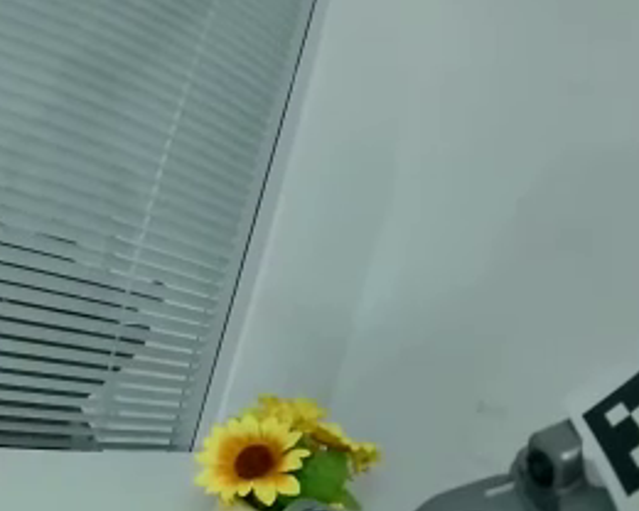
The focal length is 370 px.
The point at (x=541, y=212) is how far from the camera? Round it. 24 in
How far into the scene is the point at (x=8, y=239), counting from the camera? Round it. 13 in
Guess how far the point at (x=116, y=495) is from the lens. Round it. 12 in
